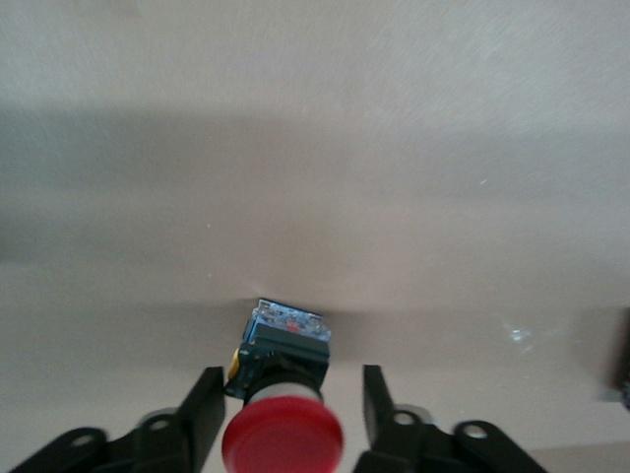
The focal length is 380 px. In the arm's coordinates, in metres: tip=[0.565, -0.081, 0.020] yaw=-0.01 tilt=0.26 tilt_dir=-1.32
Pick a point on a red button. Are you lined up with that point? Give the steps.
Red button: at (283, 389)
Where the gripper would land: (293, 344)
Gap right in the image ≈ -0.003 m
Gap up in the image ≈ 0.026 m, after correcting for the viewing angle (in raw pixels, the point is below the landing spot)
Image right, in the arm's axes = (cos(yaw), sin(yaw)) = (cos(-0.01), sin(-0.01)) = (1.000, -0.010)
Image up, in the arm's axes = (-sin(yaw), cos(yaw)) = (0.010, 1.000)
Move = gap right * image right + gap up * image up = -0.003 * (1.000, -0.010) + 0.026 * (0.010, 1.000) = (-0.003, 0.026) m
Target = tip + move = (0.565, -0.081) + (-0.003, 0.026) = (0.562, -0.055) m
Length of the move = sqrt((-0.003)^2 + 0.026^2) = 0.026 m
Lined up (within 0.02 m)? 0.026 >= 0.02, so no
